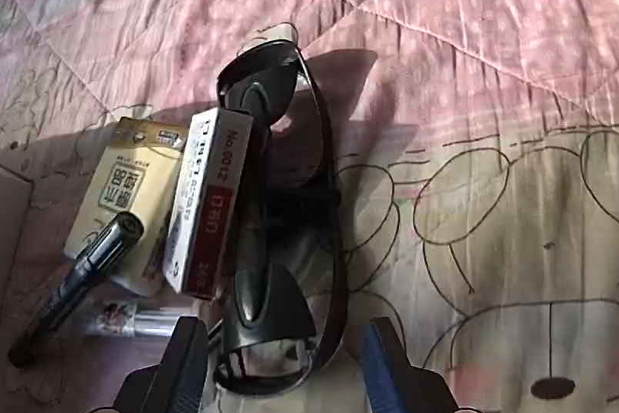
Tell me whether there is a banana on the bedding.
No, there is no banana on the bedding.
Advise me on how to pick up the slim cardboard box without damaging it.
Grip it gently across its narrow sides so the cardboard isn't crushed.
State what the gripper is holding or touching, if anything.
The gripper doesn't appear to be holding anything; its jaws are open.
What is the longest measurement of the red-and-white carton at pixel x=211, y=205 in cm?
6.8 centimeters
